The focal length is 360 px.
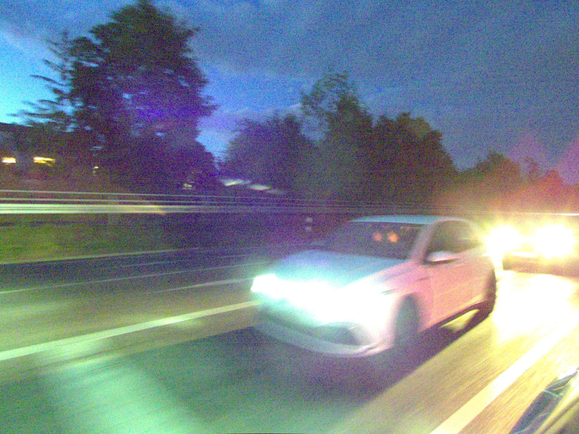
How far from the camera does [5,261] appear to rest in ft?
31.1

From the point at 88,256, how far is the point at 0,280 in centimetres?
362

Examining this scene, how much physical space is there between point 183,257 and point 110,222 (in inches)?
151

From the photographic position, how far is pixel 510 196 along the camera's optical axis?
53.4 meters

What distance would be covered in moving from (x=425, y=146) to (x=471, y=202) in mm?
14598

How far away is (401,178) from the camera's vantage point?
109 ft

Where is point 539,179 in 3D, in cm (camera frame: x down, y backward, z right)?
(-649, -6739, 4450)

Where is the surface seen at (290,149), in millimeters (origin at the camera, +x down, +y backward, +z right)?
(-4281, -23733, 26)

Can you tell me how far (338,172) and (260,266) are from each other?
785 inches

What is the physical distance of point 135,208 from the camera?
1371 centimetres

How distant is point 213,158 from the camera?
4689 centimetres

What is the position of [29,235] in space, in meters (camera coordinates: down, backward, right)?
(0.59, -11.03, -8.36)

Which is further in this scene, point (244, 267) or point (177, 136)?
point (177, 136)

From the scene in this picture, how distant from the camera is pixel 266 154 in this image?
24637mm

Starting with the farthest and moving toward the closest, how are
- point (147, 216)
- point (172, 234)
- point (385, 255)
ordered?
point (147, 216), point (172, 234), point (385, 255)

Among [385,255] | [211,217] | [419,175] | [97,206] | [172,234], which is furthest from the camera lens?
[419,175]

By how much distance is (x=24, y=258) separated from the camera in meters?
9.80

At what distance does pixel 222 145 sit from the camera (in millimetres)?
48516

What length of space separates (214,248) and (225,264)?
4150 mm

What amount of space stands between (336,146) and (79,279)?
23.3m

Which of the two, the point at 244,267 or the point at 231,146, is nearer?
the point at 244,267

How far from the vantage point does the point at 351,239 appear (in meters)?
4.92

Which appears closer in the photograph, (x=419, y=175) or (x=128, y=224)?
(x=128, y=224)
